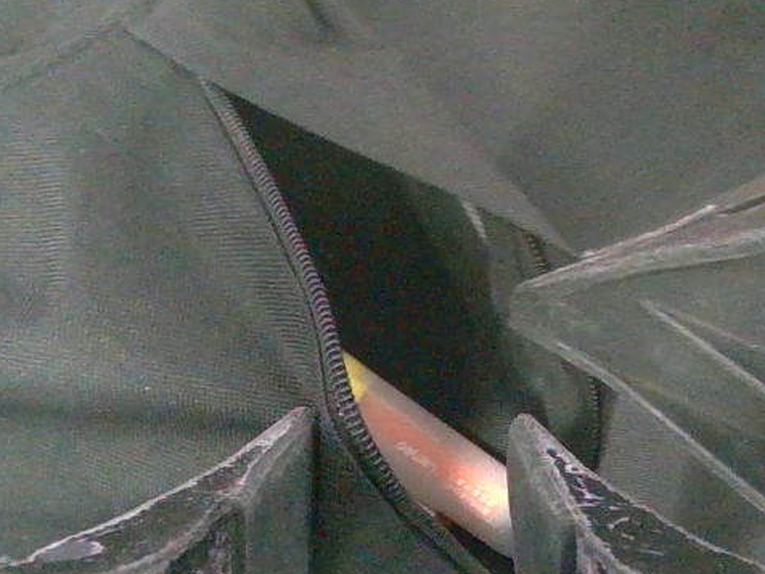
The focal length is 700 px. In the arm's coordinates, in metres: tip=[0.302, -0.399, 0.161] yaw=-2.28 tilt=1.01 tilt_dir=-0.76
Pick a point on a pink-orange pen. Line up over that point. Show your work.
Pink-orange pen: at (439, 463)
Where the gripper would land: (406, 423)
Offset right in the image ≈ 0.010 m
Offset up in the image ≈ -0.012 m
Image right, in the arm's axes = (cos(yaw), sin(yaw)) = (cos(-2.28), sin(-2.28)) = (-0.651, -0.759)
Image up, in the arm's axes = (-sin(yaw), cos(yaw)) = (0.759, -0.651)
Move = offset right · image right + offset up · image up = 0.010 · (-0.651, -0.759) + (-0.012) · (0.759, -0.651) = (-0.016, 0.000) m
New position = tip + move = (0.302, -0.399) + (-0.016, 0.000) = (0.286, -0.399) m
Length of the move = √((-0.016)² + 0.000²) = 0.016 m
Lined up already (within 0.02 m)? 0.016 < 0.02, so yes
